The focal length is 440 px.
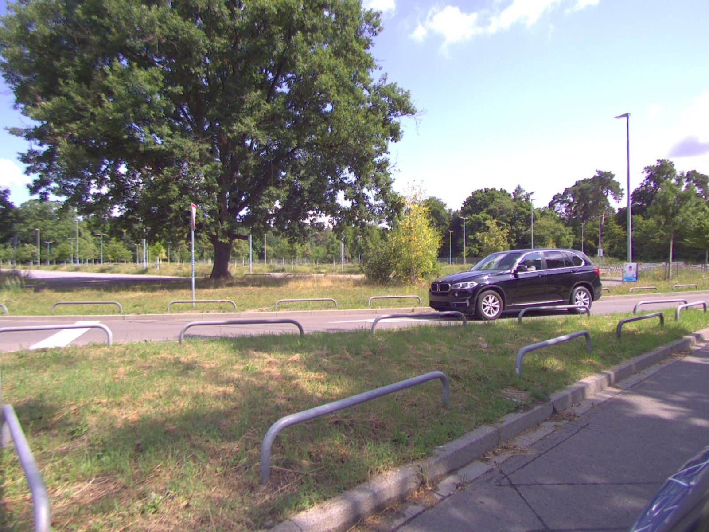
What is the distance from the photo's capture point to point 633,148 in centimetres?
2309

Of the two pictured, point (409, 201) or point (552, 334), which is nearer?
point (552, 334)

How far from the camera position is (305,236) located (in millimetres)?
21005

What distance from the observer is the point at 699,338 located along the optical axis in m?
7.87

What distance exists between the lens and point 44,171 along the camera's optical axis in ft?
60.7

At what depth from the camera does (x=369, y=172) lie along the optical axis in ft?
79.1

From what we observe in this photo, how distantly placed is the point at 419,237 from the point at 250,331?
12.8 meters

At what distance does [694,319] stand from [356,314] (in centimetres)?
730

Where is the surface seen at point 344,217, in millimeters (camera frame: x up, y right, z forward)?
(2837, -667, 26910)

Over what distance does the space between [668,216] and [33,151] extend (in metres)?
36.6

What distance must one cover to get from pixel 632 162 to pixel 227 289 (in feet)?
68.5

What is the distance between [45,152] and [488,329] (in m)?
19.6

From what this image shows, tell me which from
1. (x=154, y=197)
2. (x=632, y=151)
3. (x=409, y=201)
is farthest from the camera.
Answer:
(x=632, y=151)

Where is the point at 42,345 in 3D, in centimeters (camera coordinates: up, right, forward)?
(-129, -528, 717)

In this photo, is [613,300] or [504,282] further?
[613,300]

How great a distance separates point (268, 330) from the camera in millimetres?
8857

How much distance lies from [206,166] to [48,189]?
6.11 meters

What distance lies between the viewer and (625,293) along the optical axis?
58.6 feet

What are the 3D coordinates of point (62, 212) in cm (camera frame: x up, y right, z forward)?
(209, -1182, 1712)

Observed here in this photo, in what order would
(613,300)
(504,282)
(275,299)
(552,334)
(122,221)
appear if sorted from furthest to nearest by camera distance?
(122,221) → (613,300) → (275,299) → (504,282) → (552,334)

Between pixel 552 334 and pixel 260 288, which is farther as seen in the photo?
pixel 260 288

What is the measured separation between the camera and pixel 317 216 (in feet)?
73.5

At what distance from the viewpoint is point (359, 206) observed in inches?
926
